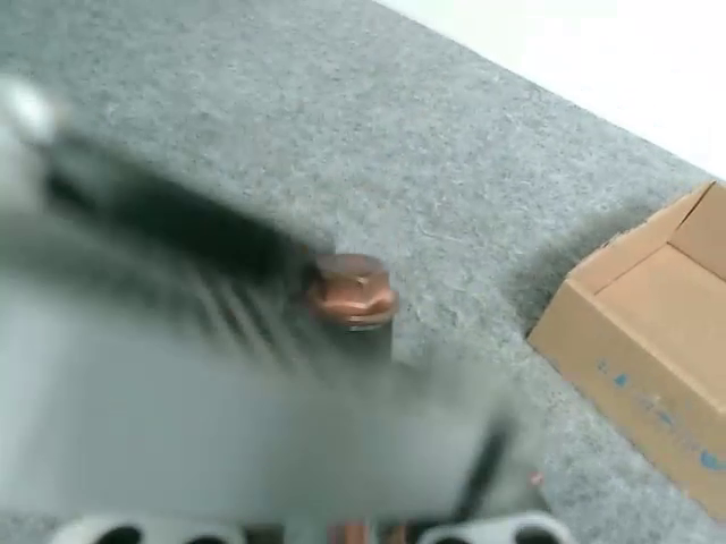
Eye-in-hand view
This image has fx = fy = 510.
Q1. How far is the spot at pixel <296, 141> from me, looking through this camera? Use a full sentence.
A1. The spot at pixel <296, 141> appears at a camera distance of 367 millimeters.

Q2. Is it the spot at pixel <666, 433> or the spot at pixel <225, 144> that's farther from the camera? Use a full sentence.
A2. From the camera's viewpoint, the farther of the spot at pixel <666, 433> and the spot at pixel <225, 144> is the spot at pixel <225, 144>.

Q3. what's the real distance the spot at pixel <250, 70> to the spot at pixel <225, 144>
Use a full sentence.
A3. The distance separating the spot at pixel <250, 70> and the spot at pixel <225, 144> is roughly 109 millimeters.

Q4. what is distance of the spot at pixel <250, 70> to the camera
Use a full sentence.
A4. The spot at pixel <250, 70> appears at a camera distance of 427 millimeters.

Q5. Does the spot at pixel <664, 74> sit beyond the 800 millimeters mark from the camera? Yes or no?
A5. no

